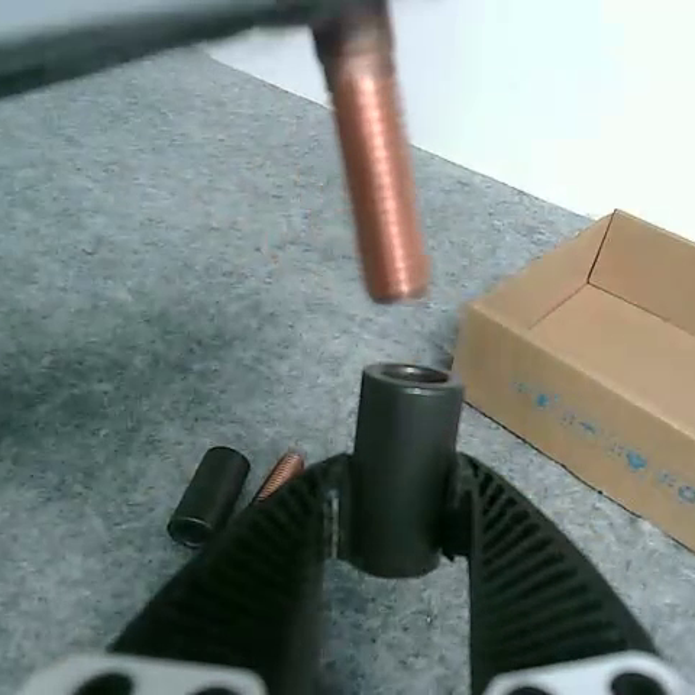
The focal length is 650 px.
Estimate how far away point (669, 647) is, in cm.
22.4
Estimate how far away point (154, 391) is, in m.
0.28
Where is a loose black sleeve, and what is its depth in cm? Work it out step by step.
Position in the image: (209, 495)
Edge pixels: (185, 546), (236, 450)
Size in pixels = sqrt((236 - 185)^2 + (546 - 450)^2) = 109 px
True size: about 3.8 cm
Distance = focal length * true size / size in pixels = 650 * 3.8 / 109 = 22.7 cm
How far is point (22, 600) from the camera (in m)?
0.20
